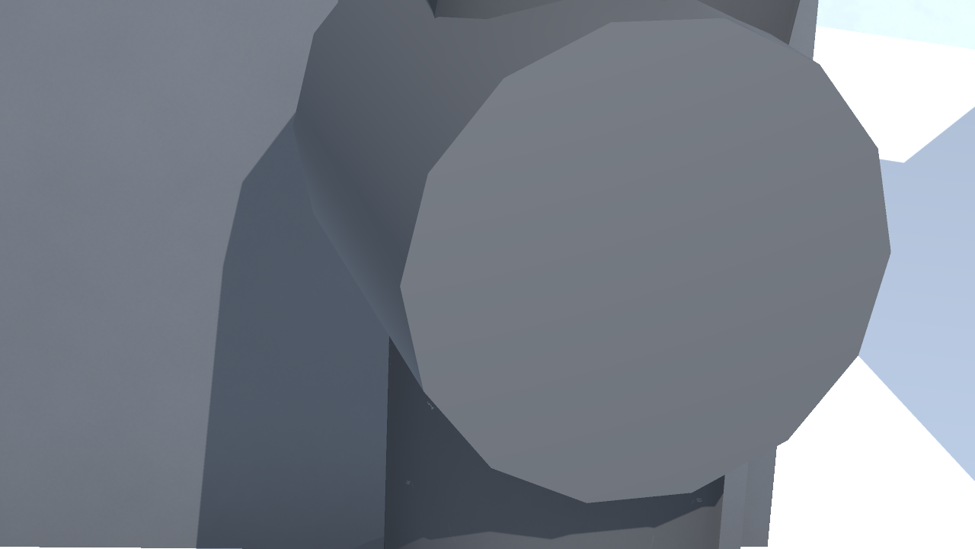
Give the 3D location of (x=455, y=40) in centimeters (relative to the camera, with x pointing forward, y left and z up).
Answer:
(41.7, 0.6, 4.6)

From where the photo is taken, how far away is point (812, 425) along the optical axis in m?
0.701

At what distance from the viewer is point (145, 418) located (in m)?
0.589

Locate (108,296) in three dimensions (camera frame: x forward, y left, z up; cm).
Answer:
(57.6, 10.2, -0.6)

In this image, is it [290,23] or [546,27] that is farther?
[290,23]

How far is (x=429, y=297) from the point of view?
0.399 m

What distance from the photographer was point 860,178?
1.362 feet

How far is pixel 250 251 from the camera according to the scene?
22.61 inches

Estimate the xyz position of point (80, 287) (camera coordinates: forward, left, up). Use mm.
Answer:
(575, 109, -4)

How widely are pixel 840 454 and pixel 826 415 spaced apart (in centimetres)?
3.0

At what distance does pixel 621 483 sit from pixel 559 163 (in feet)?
0.226

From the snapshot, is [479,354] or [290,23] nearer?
[479,354]

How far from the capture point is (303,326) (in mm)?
583

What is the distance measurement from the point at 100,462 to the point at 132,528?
2.2 centimetres

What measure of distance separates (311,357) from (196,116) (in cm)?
7.4

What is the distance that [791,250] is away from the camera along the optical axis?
41.7cm

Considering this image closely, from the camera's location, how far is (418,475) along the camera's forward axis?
1.496ft

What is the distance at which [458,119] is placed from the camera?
39.4 cm

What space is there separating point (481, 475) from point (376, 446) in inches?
6.09

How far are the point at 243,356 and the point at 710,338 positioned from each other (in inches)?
7.86

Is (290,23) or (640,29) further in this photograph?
(290,23)
